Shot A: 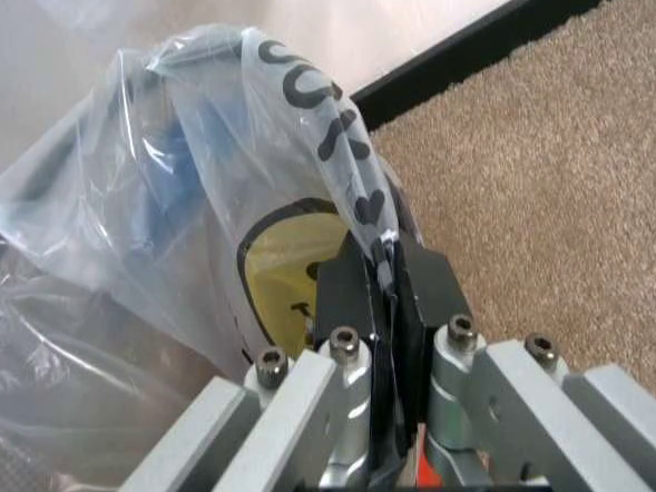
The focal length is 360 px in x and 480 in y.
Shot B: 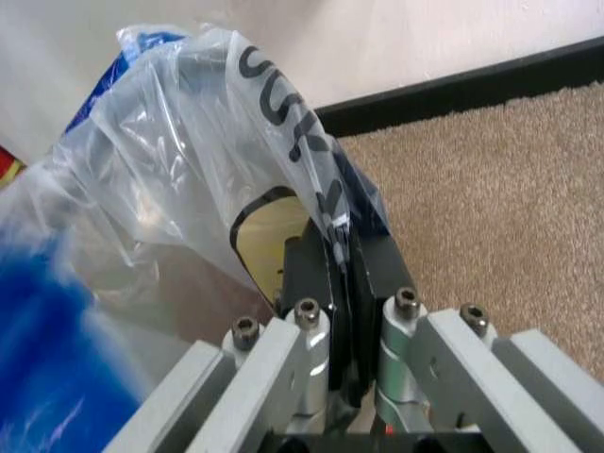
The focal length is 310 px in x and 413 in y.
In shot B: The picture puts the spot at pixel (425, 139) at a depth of 0.452 m.
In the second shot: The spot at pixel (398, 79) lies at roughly 0.423 m from the camera.
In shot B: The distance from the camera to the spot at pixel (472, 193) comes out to 0.399 m.
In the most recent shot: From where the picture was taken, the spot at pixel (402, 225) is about 0.422 m away.
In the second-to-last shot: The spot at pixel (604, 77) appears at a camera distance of 0.350 m.
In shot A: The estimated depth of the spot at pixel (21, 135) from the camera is 0.426 m.
